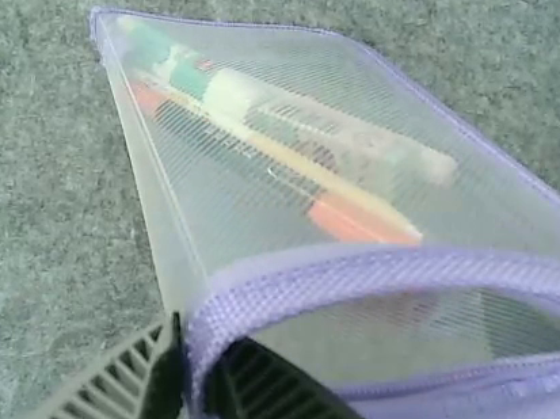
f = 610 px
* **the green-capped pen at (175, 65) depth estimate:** 10 in
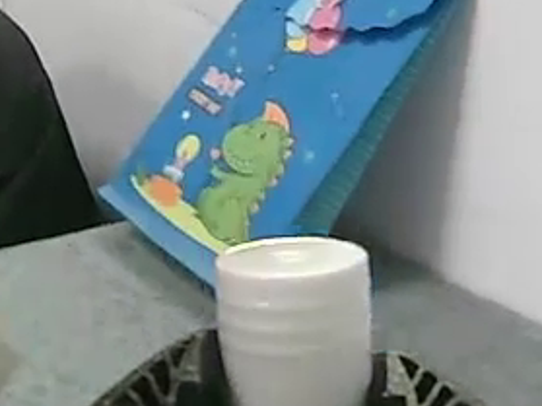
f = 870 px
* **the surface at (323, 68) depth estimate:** 26 in
